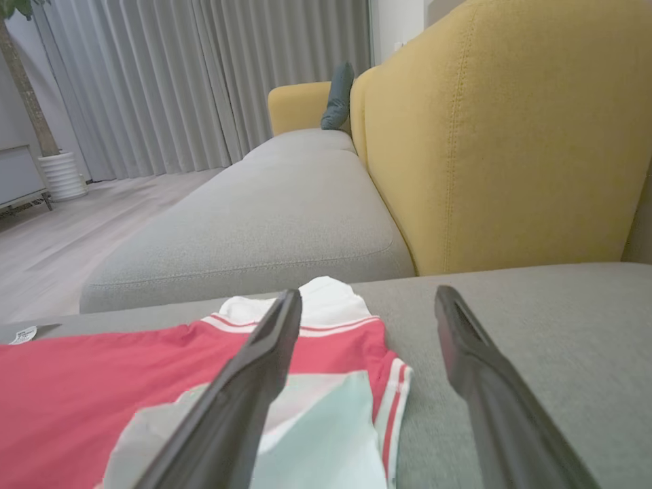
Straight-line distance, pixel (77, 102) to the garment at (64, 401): 4210 mm.
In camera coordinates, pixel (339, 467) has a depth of 158 mm.
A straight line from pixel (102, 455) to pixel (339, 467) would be 141 mm long.
